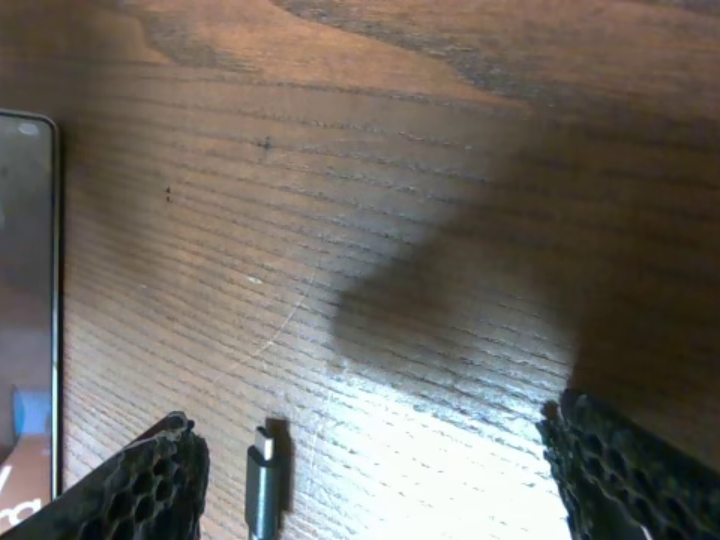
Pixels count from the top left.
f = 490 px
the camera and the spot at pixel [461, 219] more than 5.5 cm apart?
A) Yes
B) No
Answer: A)
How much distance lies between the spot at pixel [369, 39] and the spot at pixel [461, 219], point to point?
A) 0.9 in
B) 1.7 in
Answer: B)
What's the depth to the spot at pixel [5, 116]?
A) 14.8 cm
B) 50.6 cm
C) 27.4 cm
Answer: A)
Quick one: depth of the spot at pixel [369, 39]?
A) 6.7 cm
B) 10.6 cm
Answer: B)
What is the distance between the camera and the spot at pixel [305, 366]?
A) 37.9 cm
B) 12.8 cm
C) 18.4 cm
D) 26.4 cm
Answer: B)
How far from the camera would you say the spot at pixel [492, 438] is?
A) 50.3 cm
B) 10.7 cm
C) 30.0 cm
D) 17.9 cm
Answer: B)
